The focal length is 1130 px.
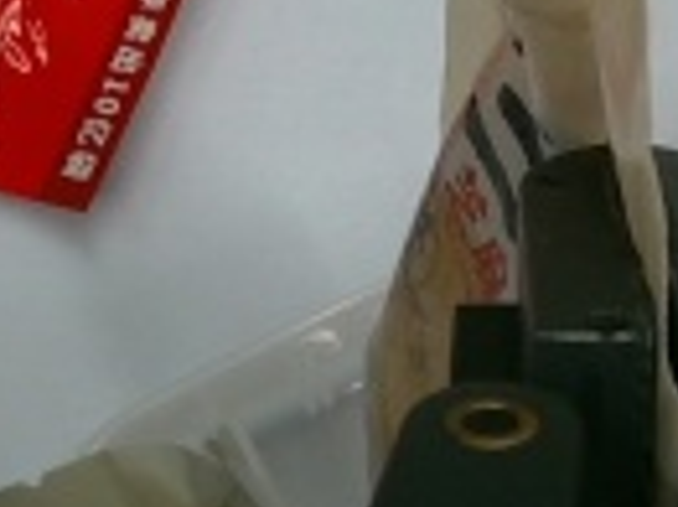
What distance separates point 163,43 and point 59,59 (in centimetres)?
2.6

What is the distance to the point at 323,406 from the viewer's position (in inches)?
11.21

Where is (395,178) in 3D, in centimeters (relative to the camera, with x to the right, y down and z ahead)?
(1.6, -2.0, 30.3)

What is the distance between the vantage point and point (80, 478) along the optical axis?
138mm

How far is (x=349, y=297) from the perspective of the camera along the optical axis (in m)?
0.293

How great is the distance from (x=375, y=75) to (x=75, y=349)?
0.342 ft

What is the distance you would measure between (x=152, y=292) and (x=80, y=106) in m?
0.049

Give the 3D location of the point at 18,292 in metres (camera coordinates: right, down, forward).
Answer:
(-0.075, 0.009, 0.285)

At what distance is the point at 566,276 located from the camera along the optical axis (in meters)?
0.084

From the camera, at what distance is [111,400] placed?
0.281 m

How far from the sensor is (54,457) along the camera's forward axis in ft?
0.906

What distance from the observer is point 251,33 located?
0.308 metres

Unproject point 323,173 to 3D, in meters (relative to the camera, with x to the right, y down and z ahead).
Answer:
(-0.003, -0.021, 0.300)

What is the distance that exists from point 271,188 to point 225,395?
0.177ft

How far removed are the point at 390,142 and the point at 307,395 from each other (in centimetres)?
7.1

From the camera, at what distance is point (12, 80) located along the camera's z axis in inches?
11.47

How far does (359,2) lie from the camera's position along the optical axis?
0.314 metres

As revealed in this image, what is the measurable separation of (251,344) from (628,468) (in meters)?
0.213
